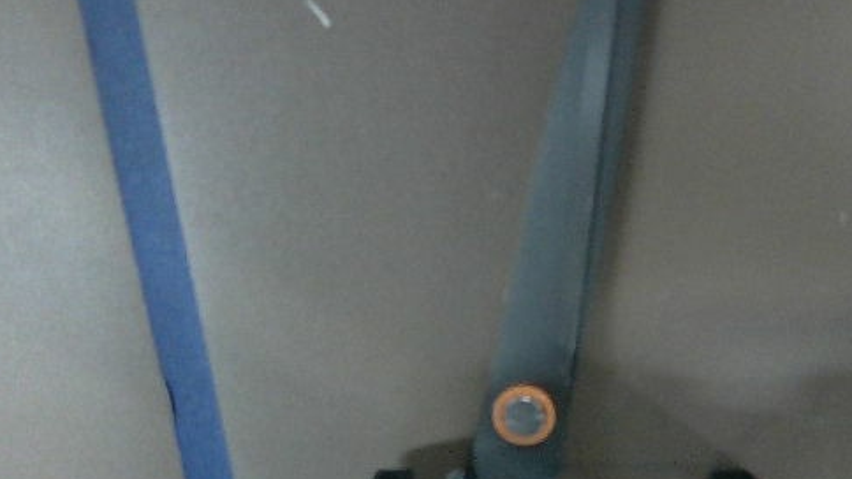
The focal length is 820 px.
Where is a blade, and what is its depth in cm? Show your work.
Pixel: (571, 184)
Edge pixels: (528, 203), (602, 219)
Size in the image = sqrt((602 - 528)^2 + (219 - 203)^2) = 76 px
Physical size: about 1.2 cm
Distance from the camera = focal length * physical size / size in the image = 820 * 1.2 / 76 = 12.9 cm
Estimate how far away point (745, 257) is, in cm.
13.4
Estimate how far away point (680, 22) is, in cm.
12.5
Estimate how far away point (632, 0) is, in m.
0.122
